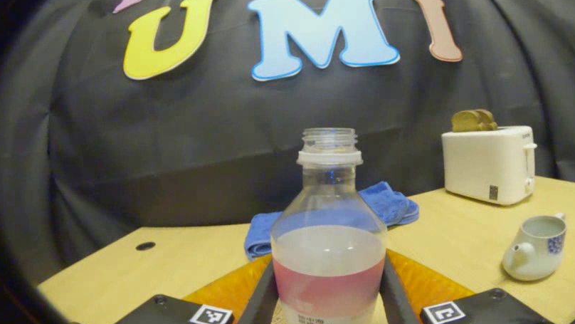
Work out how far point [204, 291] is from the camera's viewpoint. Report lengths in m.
About 0.092 m
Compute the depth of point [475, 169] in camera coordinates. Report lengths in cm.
About 38.5 cm
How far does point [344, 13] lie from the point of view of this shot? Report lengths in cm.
About 52.7 cm
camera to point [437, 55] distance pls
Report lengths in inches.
About 20.3 in
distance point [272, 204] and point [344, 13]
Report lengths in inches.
About 26.0 in
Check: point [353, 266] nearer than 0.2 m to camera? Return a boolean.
True
